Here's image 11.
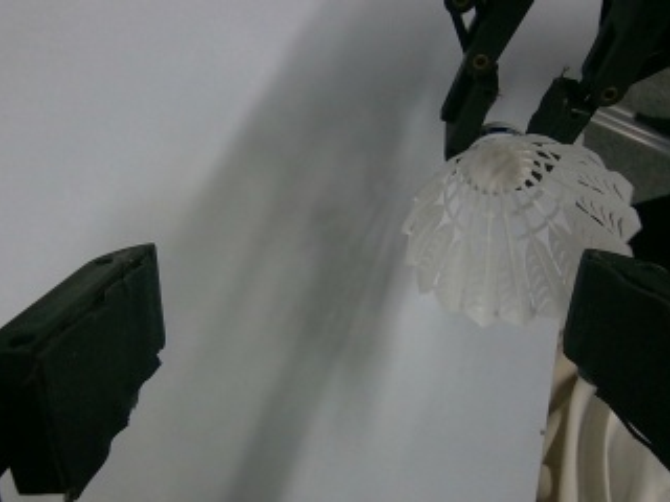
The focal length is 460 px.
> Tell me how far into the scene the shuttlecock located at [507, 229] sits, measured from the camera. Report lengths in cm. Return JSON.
{"value_cm": 14.7}
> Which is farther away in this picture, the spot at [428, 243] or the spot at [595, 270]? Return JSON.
{"value": "spot at [428, 243]"}
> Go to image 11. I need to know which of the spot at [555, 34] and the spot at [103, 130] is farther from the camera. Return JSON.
{"value": "spot at [555, 34]"}
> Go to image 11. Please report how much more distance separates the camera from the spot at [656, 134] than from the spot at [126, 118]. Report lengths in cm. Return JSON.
{"value_cm": 111.5}
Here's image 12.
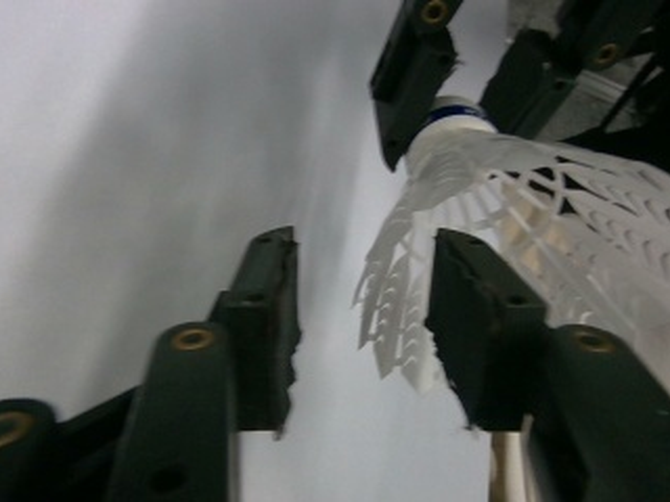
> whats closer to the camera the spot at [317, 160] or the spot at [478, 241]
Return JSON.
{"value": "spot at [478, 241]"}
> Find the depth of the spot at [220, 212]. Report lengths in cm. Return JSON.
{"value_cm": 19.6}
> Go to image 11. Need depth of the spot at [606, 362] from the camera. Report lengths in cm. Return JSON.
{"value_cm": 8.2}
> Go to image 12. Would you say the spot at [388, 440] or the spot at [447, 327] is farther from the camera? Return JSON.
{"value": "spot at [388, 440]"}
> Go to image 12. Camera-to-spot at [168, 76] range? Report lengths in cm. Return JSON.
{"value_cm": 21.1}
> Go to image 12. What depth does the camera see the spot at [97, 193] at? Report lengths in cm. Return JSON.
{"value_cm": 18.3}
